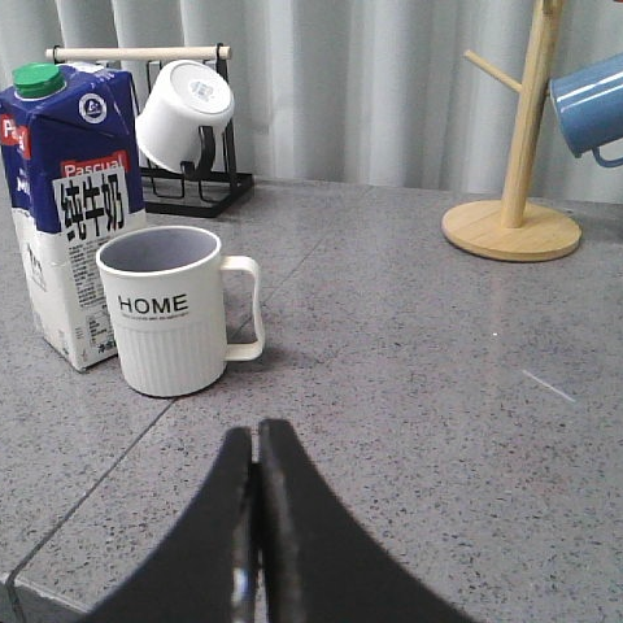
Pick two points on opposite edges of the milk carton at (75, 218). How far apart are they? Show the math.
Physical size: about 20.6 cm
Endpoints: (59, 65), (91, 363)
Size in the image = sqrt((91 - 59)^2 + (363 - 65)^2) = 300 px
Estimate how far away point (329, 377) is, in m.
0.450
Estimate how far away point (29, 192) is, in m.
0.415
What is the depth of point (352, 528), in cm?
7.9
